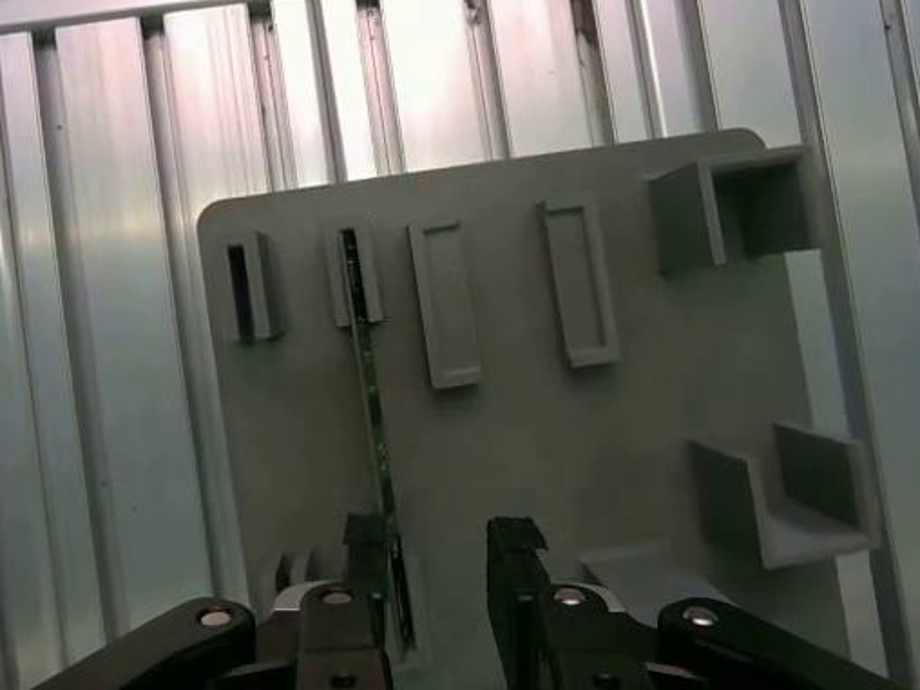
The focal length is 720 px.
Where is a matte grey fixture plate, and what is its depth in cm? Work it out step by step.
Location: (562, 426)
Edges: (233, 464), (804, 387)
Size in pixels = √((804 − 233)² + (464 − 387)²) = 576 px
Physical size ≈ 20.4 cm
Distance from the camera = focal length × physical size ÷ size in pixels = 720 × 20.4 ÷ 576 = 25.5 cm
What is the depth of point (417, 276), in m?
0.242
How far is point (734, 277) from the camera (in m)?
0.257
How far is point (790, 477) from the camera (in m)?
0.247
